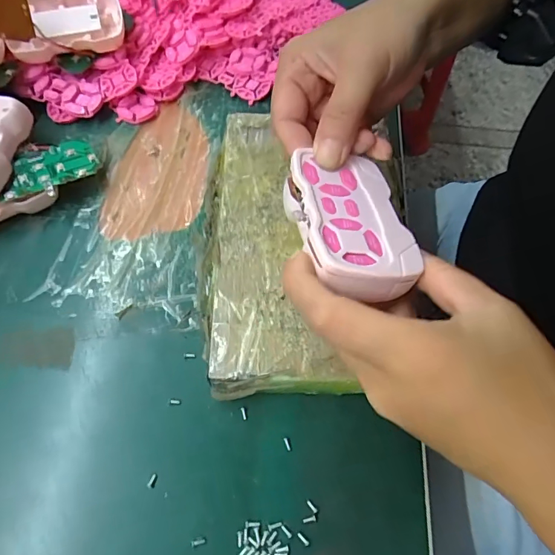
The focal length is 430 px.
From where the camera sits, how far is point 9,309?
26.4cm

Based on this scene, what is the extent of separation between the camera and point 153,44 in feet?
1.19

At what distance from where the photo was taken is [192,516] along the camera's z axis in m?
0.21

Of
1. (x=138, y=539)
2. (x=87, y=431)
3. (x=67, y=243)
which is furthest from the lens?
(x=67, y=243)

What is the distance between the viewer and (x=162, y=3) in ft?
1.21

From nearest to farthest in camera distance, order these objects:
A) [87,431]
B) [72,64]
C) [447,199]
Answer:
[87,431]
[72,64]
[447,199]

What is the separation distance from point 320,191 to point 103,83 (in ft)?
0.77

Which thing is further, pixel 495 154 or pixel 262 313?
pixel 495 154

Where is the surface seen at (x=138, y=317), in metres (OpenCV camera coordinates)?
(-0.086, 0.025, 0.265)

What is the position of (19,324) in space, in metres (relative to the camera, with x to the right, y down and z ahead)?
(-0.155, 0.028, 0.258)

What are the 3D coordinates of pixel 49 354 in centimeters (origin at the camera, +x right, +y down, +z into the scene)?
(-13.1, 4.4, 24.7)

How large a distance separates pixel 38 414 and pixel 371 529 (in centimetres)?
18.3

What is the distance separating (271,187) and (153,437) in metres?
0.17

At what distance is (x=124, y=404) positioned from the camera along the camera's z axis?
9.38 inches

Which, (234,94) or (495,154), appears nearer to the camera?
(234,94)

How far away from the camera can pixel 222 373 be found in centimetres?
22.7

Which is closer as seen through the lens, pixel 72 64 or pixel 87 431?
pixel 87 431

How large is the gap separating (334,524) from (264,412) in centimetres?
6.5

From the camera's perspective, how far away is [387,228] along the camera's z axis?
0.21 meters

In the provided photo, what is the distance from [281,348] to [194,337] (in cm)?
5.8

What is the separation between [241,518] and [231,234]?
0.16 meters

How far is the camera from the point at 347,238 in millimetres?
202

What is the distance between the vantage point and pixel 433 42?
0.854ft
